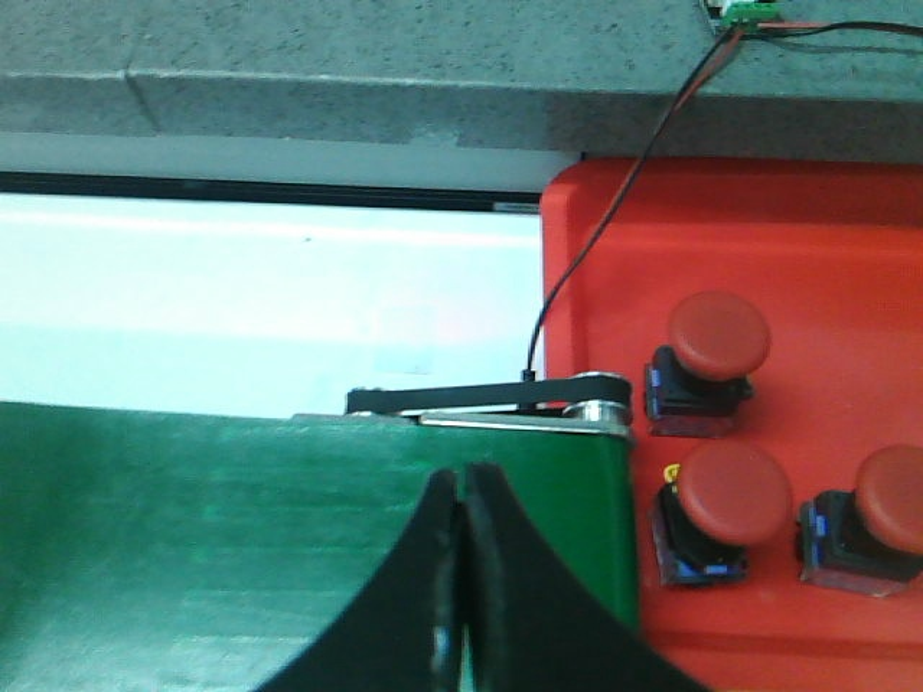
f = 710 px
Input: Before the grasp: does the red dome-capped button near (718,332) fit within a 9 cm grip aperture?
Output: Yes
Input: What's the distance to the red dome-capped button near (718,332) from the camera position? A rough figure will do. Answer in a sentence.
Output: Its depth is about 27 cm.
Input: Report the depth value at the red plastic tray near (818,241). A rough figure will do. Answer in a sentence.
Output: Its depth is about 38 cm.
